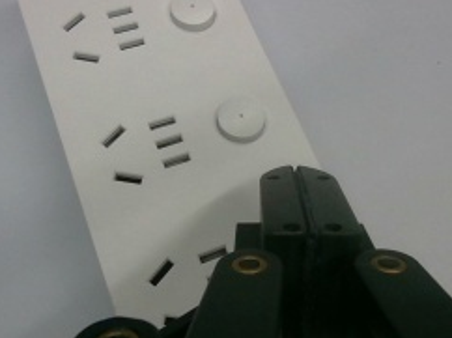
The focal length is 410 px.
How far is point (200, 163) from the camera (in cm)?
11.9
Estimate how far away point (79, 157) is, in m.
0.115
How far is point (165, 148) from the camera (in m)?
0.119
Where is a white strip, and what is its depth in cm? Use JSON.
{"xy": [152, 137], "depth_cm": 12.0}
